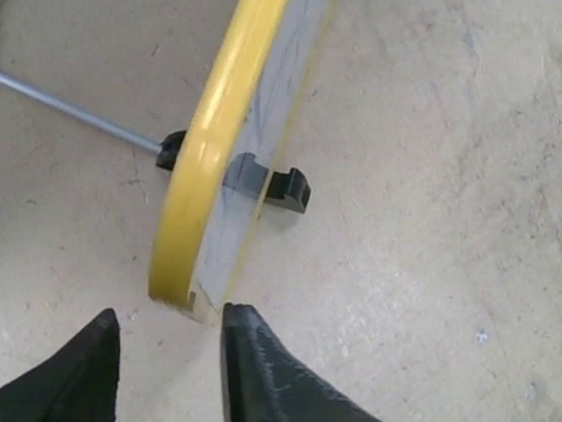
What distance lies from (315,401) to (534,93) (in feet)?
1.080

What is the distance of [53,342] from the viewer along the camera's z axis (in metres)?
0.262

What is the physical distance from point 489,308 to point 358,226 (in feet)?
0.295

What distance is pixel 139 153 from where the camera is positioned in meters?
0.284

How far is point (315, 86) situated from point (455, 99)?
0.084m

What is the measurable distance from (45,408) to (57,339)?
19.6 centimetres

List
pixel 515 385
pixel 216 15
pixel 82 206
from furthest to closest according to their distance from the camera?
pixel 515 385 → pixel 216 15 → pixel 82 206

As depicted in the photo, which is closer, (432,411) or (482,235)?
(432,411)

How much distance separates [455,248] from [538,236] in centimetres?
5.6

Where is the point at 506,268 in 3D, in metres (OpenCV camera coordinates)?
(0.124, 0.032, 0.354)

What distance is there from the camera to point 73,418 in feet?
0.310

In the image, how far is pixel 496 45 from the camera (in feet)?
1.202

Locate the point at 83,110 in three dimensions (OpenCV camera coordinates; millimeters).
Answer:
(-91, -46, 273)

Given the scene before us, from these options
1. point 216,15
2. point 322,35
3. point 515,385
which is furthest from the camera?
point 515,385

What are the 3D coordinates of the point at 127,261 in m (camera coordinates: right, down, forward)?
(-0.071, 0.023, 0.277)

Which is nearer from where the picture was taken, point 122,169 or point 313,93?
point 122,169

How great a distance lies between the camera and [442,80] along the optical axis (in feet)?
1.150

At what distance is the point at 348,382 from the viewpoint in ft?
1.026

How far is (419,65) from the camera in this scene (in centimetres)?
34.6

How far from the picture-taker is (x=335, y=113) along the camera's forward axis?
0.324 metres

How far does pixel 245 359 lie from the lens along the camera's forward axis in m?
0.114

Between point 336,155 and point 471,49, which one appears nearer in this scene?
point 336,155

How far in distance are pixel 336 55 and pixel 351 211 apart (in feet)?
0.270
